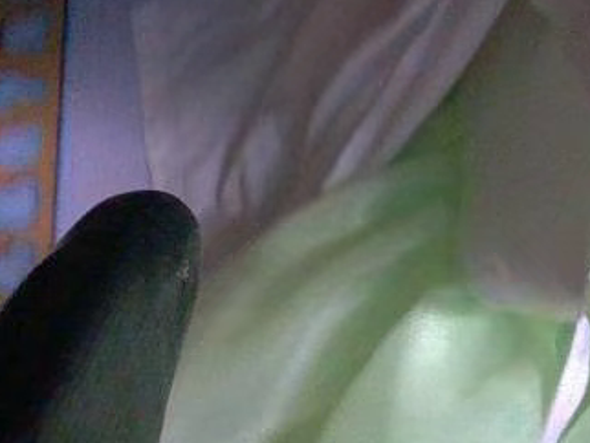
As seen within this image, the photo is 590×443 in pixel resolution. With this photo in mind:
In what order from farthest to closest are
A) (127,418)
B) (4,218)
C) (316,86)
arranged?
1. (4,218)
2. (316,86)
3. (127,418)

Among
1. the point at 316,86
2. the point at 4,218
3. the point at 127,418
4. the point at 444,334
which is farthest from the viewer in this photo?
the point at 4,218

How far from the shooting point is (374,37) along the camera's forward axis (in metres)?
0.235

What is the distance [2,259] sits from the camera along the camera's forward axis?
40.1cm

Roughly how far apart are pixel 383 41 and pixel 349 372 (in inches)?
4.01

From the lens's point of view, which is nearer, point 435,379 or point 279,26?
point 435,379

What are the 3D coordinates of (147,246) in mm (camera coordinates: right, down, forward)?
(-16, 3, 88)

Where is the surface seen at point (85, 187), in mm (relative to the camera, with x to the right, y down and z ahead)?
(-108, -18, 404)

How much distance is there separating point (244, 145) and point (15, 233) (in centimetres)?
13.3

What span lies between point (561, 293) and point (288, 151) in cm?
17.4

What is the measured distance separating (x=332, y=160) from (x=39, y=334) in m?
0.208

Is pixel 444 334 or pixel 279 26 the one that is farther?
pixel 279 26

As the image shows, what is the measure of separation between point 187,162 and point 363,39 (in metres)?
0.163

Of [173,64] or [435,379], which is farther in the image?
[173,64]

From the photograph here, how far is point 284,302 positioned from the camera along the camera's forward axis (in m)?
0.242

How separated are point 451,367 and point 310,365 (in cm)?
4.6

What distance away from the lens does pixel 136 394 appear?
82 mm

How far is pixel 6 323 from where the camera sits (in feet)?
0.235

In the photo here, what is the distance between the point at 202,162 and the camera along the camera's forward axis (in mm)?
380

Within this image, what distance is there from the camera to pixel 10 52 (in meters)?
0.434

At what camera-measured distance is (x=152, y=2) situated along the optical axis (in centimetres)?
41.7

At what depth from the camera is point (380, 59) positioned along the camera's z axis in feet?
0.776

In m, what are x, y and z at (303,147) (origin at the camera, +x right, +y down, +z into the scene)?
(0.004, -0.030, 0.302)
